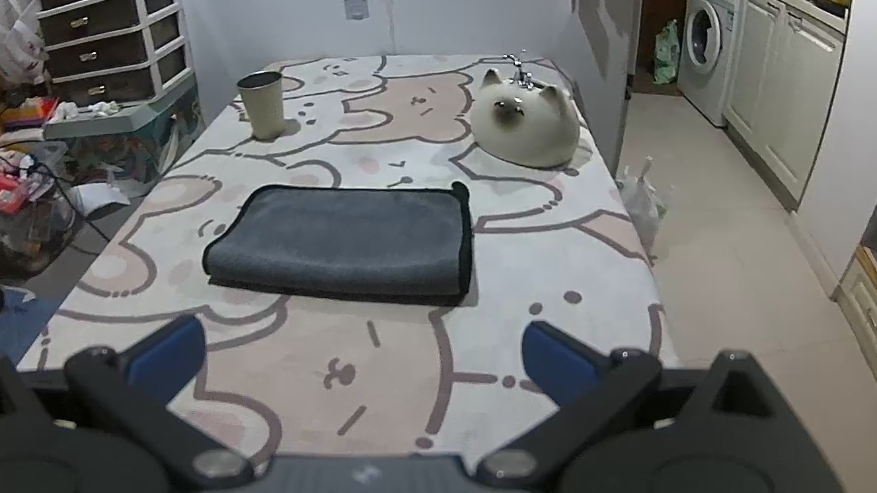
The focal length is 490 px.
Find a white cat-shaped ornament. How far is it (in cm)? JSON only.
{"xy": [521, 119], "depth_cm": 67.6}
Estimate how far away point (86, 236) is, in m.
1.02
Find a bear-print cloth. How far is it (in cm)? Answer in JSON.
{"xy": [297, 373], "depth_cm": 44.4}
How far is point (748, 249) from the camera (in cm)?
147.2
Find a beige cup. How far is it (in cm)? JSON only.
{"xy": [260, 90], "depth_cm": 79.7}
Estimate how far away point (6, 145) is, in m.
1.06
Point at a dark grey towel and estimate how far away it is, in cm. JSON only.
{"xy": [359, 245], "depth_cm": 57.4}
